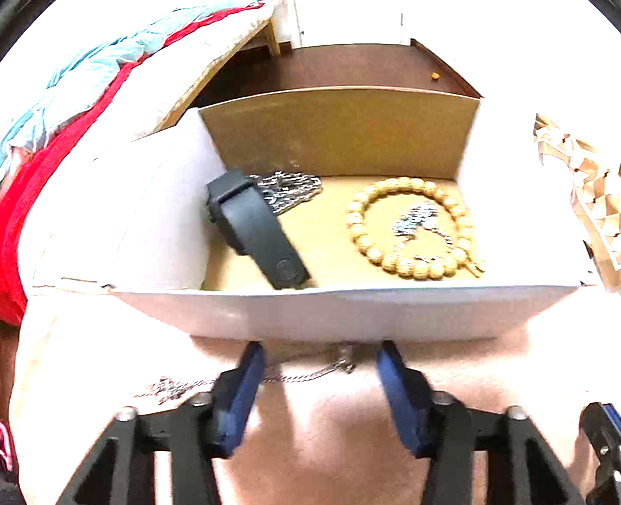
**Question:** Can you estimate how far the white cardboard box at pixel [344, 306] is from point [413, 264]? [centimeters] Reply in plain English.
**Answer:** Straight-line distance, point [413, 264] to the white cardboard box at pixel [344, 306]: 7.7 cm.

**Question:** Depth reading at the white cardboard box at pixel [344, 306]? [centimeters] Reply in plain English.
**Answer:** In this image, the depth of the white cardboard box at pixel [344, 306] is roughly 7.7 cm.

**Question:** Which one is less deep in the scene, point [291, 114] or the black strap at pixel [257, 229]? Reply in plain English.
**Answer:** Of the black strap at pixel [257, 229] and point [291, 114], the one nearer the lens is the black strap at pixel [257, 229].

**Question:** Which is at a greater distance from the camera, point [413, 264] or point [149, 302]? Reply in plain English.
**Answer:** Of point [413, 264] and point [149, 302], the camera is farther from point [413, 264].

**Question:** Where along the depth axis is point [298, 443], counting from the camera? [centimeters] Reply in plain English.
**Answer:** The picture puts point [298, 443] at a depth of 10.5 cm.

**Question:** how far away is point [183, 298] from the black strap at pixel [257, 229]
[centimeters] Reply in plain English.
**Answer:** The direct distance between the black strap at pixel [257, 229] and point [183, 298] works out to 5.0 cm.

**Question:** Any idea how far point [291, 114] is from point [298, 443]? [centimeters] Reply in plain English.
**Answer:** The straight-line distance between point [291, 114] and point [298, 443] is 17.8 cm.

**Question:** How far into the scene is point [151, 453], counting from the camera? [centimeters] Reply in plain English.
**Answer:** Measured from the camera, point [151, 453] is 5.7 cm away.

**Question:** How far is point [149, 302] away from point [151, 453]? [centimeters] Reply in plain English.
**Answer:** Measured point to point, point [149, 302] and point [151, 453] are 5.5 cm apart.

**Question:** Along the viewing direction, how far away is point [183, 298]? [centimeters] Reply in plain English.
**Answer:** Point [183, 298] appears at a camera distance of 7.8 cm.

